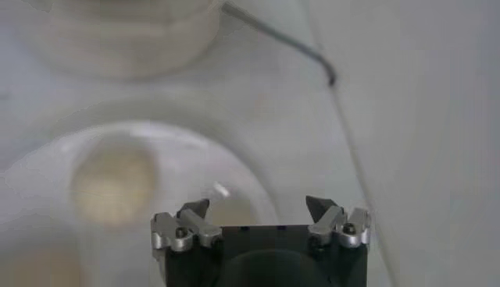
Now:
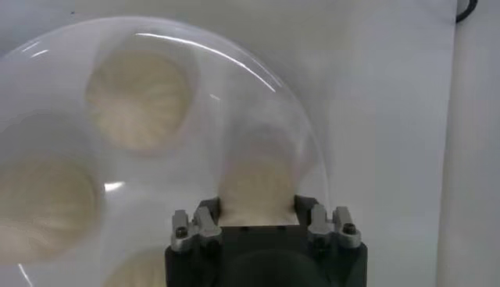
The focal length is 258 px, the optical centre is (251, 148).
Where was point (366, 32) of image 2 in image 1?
[274, 102]
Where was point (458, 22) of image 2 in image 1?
[331, 85]
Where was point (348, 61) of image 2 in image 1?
[268, 123]
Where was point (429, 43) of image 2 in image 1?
[318, 101]
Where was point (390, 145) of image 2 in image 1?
[316, 175]
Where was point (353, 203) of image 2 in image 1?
hidden
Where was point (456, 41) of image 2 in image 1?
[335, 97]
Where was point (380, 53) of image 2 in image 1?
[288, 114]
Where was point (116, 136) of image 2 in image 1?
[97, 216]
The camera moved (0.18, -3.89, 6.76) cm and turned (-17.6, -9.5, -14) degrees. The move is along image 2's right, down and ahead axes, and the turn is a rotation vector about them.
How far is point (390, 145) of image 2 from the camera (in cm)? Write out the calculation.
Same point in image 1: (316, 175)
Lens distortion: small
With the camera's turn undone = (316, 175) rotated by (17.6, 9.5, 14) degrees = (365, 116)
Parallax in y = 116 - 145 = -29 px
Pixels from centre = 116 - 148 = -32 px
Depth = (focal length * move down - pixels from centre * move ahead) / parallax = (258 * (-3.89) - (-32) * 6.76) / (-29) = (-1003.62 - (-216.32)) / (-29) = -787.3 / (-29) = 27.1 cm
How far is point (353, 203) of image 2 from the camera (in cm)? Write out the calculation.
Same point in image 1: hidden, so can't triangulate
Estimated depth ~ 27.0 cm
